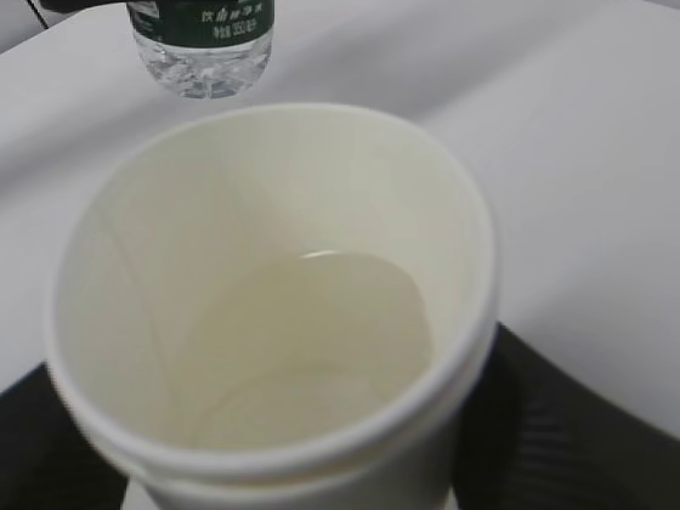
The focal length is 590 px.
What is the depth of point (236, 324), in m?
0.14
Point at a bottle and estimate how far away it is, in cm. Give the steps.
Pixel: (207, 49)
Opposite edges: (129, 12), (273, 12)
Size in the image = 273 - 129 = 144 px
Real size ≈ 6.2 cm
Distance from the camera = focal length × real size / size in the image = 590 × 6.2 / 144 = 25.4 cm
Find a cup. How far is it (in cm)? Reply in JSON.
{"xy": [244, 191], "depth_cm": 12.3}
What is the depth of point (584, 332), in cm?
21.3
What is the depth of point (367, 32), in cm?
42.7
